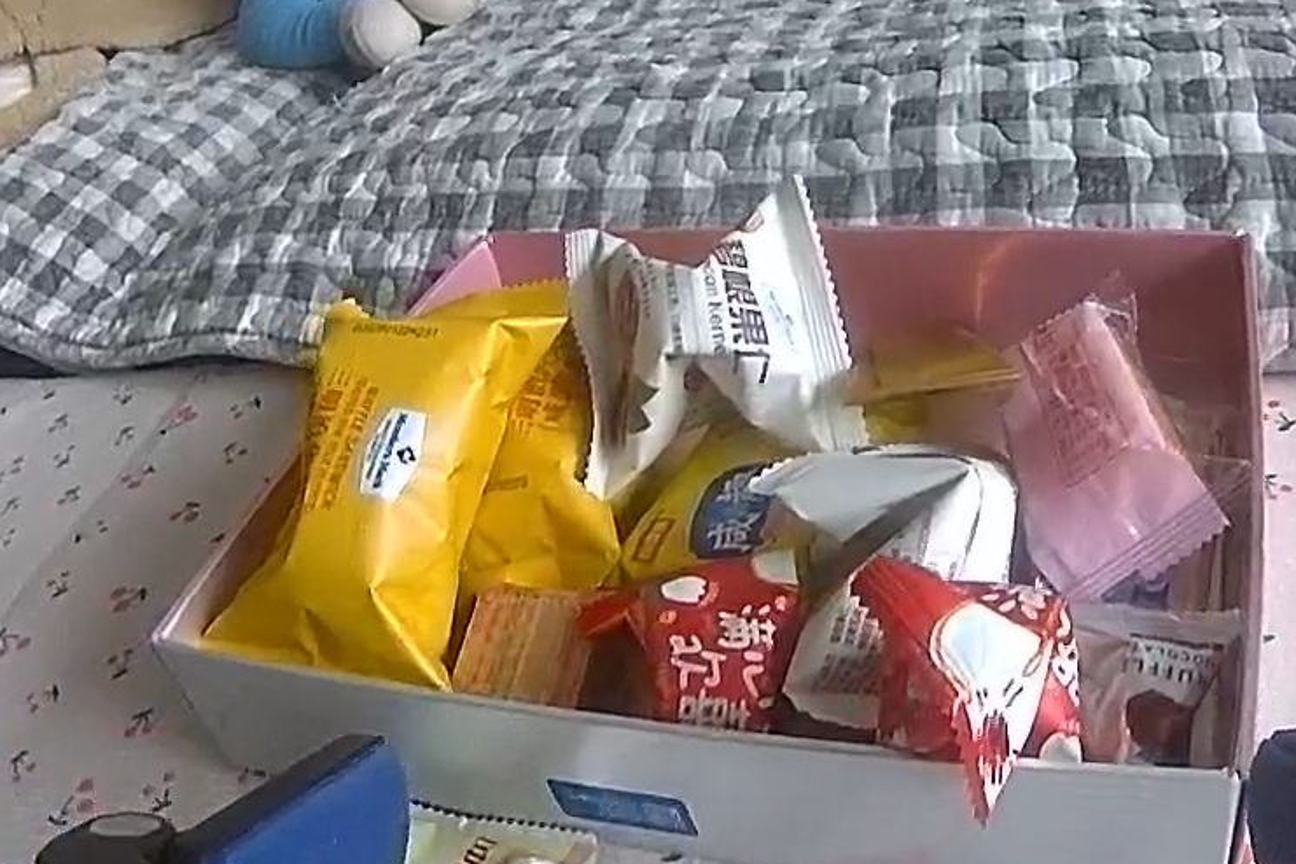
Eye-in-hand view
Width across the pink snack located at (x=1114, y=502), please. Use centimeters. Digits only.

3.6

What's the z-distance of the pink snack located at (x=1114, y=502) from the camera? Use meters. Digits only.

0.273

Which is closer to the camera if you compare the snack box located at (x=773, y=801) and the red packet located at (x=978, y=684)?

red packet

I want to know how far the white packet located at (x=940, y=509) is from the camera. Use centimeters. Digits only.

27.1

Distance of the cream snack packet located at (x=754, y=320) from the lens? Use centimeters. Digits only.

31.8

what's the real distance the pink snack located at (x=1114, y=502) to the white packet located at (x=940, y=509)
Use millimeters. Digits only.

38

